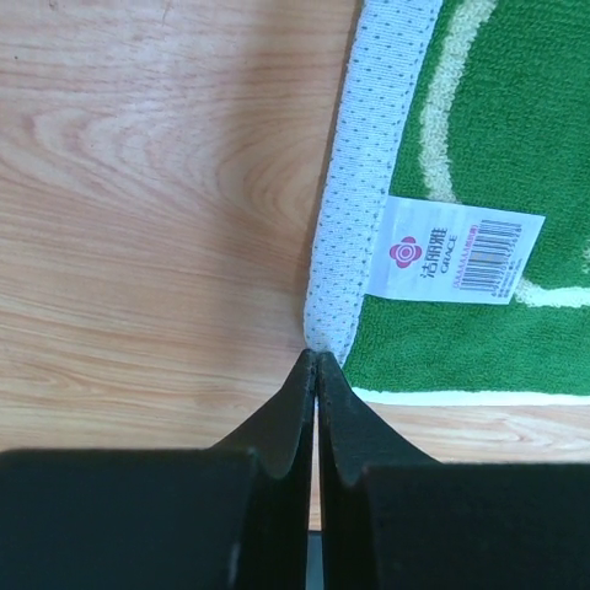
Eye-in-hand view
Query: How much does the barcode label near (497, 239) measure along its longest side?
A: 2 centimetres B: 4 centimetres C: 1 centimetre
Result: A: 2 centimetres
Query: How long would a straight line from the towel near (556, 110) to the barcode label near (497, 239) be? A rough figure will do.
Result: 4 centimetres
